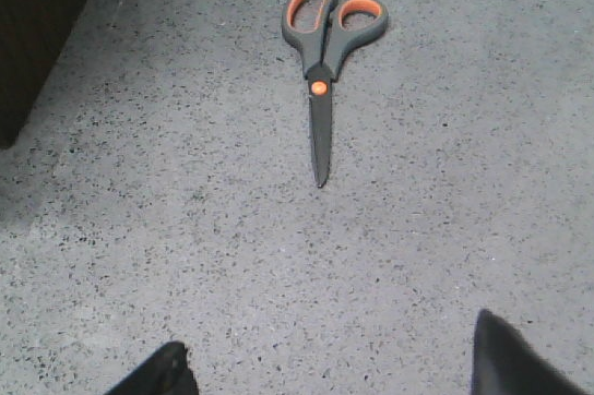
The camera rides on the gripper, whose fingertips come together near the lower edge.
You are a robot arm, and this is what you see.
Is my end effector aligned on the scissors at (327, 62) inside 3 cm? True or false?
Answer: false
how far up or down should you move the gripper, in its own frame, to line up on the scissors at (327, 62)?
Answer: Move 5 cm up.
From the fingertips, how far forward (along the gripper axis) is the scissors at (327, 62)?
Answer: 29 cm more.
